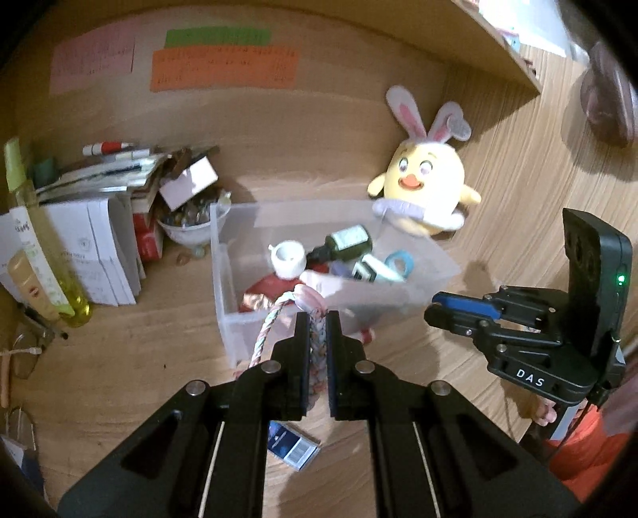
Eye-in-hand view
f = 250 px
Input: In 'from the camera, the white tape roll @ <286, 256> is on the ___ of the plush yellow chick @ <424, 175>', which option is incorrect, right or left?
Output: Right
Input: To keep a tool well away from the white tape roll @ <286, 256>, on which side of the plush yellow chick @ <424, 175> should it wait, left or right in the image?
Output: Right
